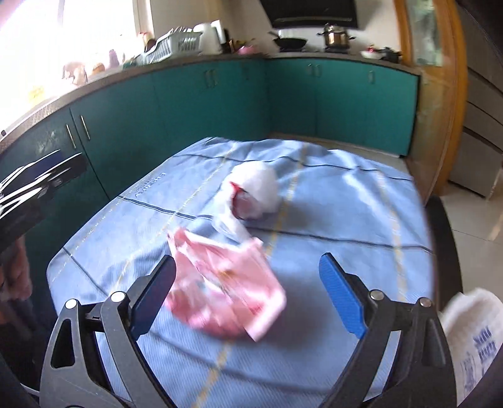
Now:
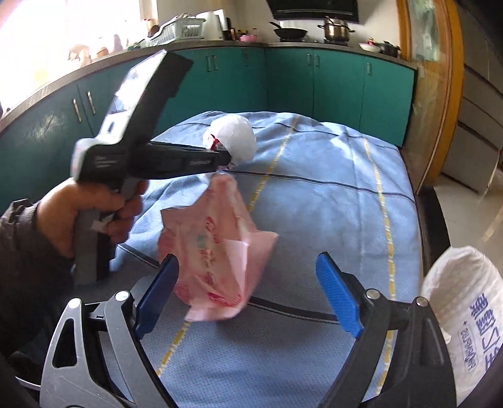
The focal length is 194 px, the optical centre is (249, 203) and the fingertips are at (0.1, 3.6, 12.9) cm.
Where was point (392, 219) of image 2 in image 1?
[409, 281]
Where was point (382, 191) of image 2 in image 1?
[400, 245]
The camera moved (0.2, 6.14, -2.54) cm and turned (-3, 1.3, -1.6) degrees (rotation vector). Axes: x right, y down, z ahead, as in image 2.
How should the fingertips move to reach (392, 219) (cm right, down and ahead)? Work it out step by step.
Match in image 1: (409, 281)
Lens distortion: too large to triangulate
Estimated depth ≈ 17.7 cm
Right of the camera ≈ 16.3 cm
Down from the camera ≈ 1.8 cm
Offset = (right, down, depth) − fingertips = (16.3, 1.8, 17.7) − (0.1, 3.6, 12.9) = (16.2, -1.8, 4.8) cm
Is that point where the fingertips would close? no
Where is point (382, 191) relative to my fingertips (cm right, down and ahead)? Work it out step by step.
Match in image 1: (400, 245)
Lens distortion: too large to triangulate
Estimated depth ≈ 21.1 cm
Right of the camera ≈ 17.6 cm
Down from the camera ≈ -1.5 cm
Offset = (right, down, depth) − fingertips = (17.6, -1.5, 21.1) − (0.1, 3.6, 12.9) = (17.5, -5.1, 8.2) cm
Is that point where the fingertips would close? no
